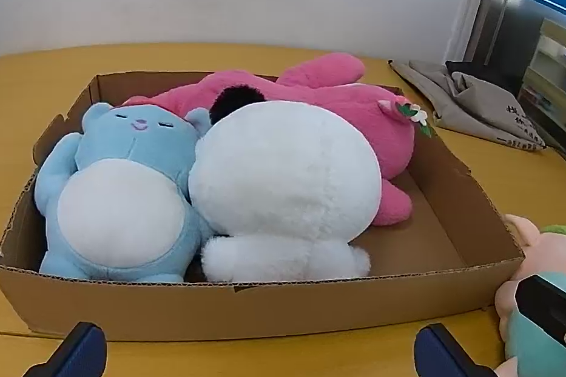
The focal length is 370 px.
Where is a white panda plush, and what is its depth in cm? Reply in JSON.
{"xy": [283, 186], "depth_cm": 25.1}
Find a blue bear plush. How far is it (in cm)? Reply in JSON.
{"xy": [120, 199], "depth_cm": 25.3}
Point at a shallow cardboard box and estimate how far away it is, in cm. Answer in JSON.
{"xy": [241, 314], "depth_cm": 25.2}
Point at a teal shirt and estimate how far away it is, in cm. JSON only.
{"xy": [539, 360], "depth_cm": 22.2}
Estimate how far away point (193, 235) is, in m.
0.286
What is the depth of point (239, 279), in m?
0.269
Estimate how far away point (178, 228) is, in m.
0.273
